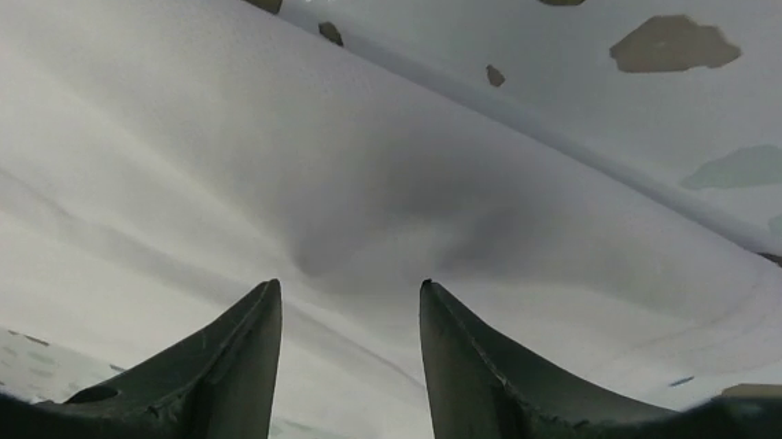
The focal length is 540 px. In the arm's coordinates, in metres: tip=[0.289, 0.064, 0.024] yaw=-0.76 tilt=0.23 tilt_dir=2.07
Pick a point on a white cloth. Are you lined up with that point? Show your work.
White cloth: at (133, 147)
Going straight down, the gripper lands at: (360, 249)
Gap right in the image ≈ -0.066 m
Gap up in the image ≈ 0.026 m
Image right, in the arm's axes = (cos(yaw), sin(yaw)) = (cos(-0.76), sin(-0.76)) = (0.725, -0.689)
Image up, in the arm's axes = (-sin(yaw), cos(yaw)) = (0.689, 0.725)
Move = gap right · image right + gap up · image up = -0.066 · (0.725, -0.689) + 0.026 · (0.689, 0.725) = (-0.030, 0.064) m
New position = tip + move = (0.289, 0.064) + (-0.030, 0.064) = (0.259, 0.128) m
Distance to move = √((-0.030)² + 0.064²) = 0.071 m
Lined up (within 0.02 m)? 0.071 ≥ 0.02, so no
